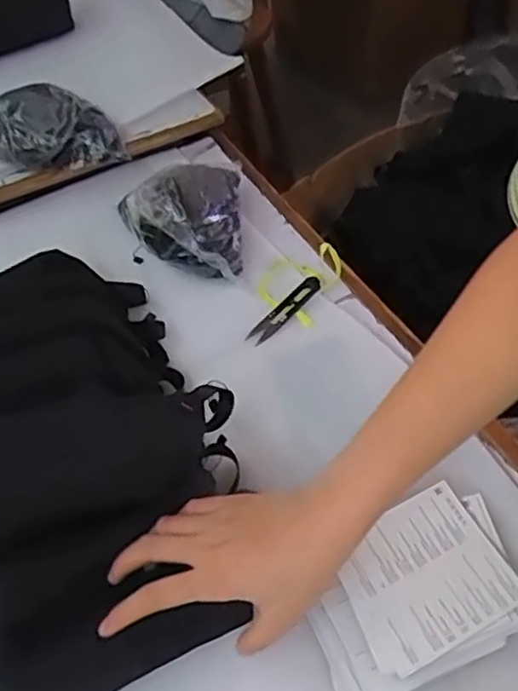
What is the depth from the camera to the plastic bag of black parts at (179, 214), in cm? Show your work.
Opposite edges: (118, 211), (240, 211)
Physical size across the view ≈ 12.9 cm
Size in pixels = 240 - 118 = 122 px
Focal length ≈ 670 px
Depth = focal length · physical size / size in pixels = 670 · 12.9 / 122 = 70.8 cm
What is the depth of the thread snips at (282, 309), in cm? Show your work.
Opposite edges: (255, 340), (319, 278)
Physical size across the view ≈ 8.8 cm
Size in pixels = √((319 - 255)² + (340 - 278)²) = 89 px
Depth = focal length · physical size / size in pixels = 670 · 8.8 / 89 = 66.2 cm
